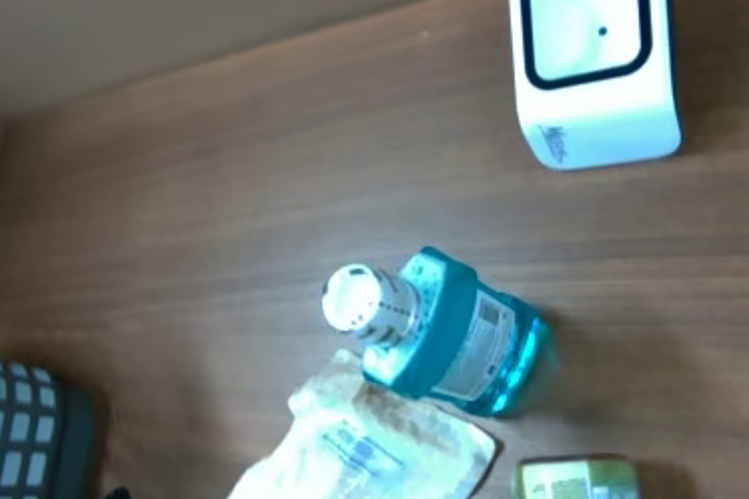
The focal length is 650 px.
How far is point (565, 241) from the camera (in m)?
0.421
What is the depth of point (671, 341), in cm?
37.3
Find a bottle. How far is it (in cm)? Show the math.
Pixel: (455, 337)
Edge pixels: (397, 391), (460, 264)
Apparent size = √((460 - 397)² + (391 - 264)²) = 142 px
True size ≈ 6.8 cm
Depth = focal length · true size / apparent size = 650 · 6.8 / 142 = 31.1 cm
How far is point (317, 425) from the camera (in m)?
0.436
